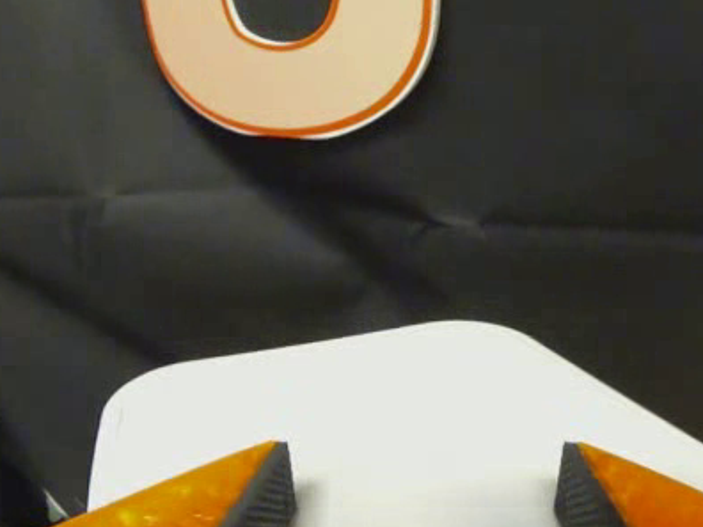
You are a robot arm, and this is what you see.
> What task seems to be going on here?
Possibly reaching for a white object
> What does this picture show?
A gripper with two orange-and-grey fingers is over a smooth white object with rounded corners, with a creased black surface and part of a curved, orange-edged cutout beyond it.
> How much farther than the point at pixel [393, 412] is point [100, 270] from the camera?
33.2 cm.
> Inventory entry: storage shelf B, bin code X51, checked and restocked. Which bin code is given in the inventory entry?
X51
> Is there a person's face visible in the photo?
No, there is no face in view.
